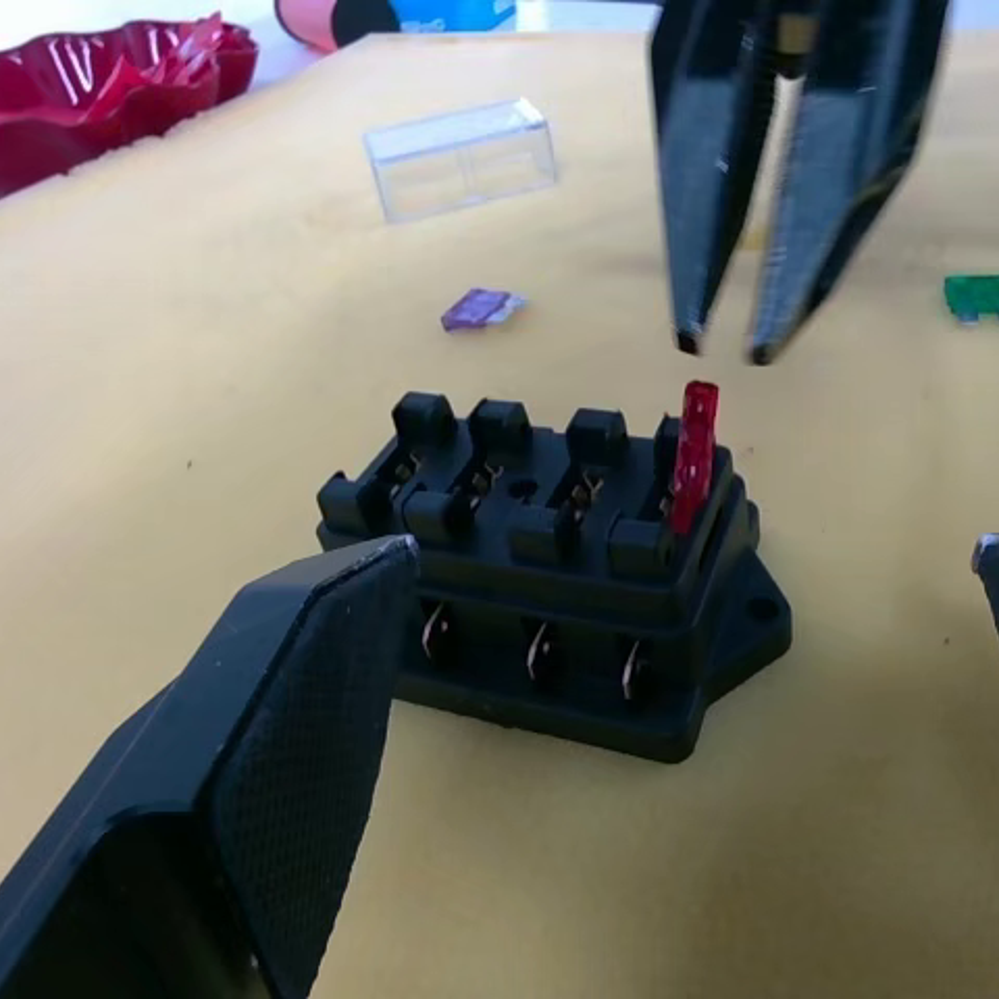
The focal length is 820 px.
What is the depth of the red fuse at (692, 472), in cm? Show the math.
Actual size ≈ 2.3 cm
Opposite edges: (685, 536), (703, 381)
Size in the image = √((703 - 685)² + (536 - 381)²) = 156 px
Distance = focal length × actual size / size in the image = 820 × 2.3 / 156 = 12.1 cm
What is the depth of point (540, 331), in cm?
22.7
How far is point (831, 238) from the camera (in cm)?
9.5
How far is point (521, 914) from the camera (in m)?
0.107
